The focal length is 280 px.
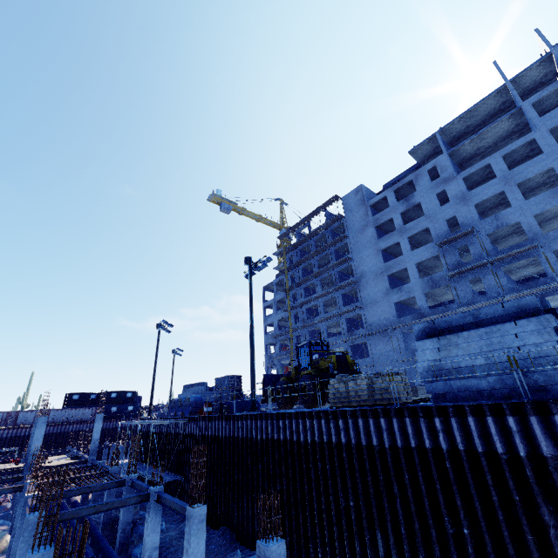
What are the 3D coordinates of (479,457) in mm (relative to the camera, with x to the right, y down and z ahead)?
(5808, 5152, 8062)

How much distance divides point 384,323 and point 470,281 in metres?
11.0

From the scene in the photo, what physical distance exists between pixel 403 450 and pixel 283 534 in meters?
7.91

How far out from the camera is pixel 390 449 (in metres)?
10.1

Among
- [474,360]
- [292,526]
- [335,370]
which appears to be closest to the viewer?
[474,360]

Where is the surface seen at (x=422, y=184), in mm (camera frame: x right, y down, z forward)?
(19149, -12630, 37250)

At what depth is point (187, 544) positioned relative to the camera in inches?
428

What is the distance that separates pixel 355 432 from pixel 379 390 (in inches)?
78.7

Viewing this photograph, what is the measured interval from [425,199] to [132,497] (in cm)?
4081

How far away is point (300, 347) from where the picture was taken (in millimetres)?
19844

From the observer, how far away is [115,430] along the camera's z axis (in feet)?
165

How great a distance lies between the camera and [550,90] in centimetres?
2852

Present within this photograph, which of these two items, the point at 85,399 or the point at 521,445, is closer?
the point at 521,445

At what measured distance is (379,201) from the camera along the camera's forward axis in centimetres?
4347

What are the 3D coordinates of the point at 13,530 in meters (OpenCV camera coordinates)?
(-16.61, 15.74, 17.45)

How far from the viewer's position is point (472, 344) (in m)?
9.38

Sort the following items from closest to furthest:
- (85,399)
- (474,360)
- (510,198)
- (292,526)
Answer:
(474,360) < (292,526) < (510,198) < (85,399)

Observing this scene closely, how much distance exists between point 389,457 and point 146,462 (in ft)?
90.3

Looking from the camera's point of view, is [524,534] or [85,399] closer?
[524,534]

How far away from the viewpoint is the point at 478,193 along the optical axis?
104 ft

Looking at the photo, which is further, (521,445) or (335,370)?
(335,370)

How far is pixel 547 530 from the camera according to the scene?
6.78 meters

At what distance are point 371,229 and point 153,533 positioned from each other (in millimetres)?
40036
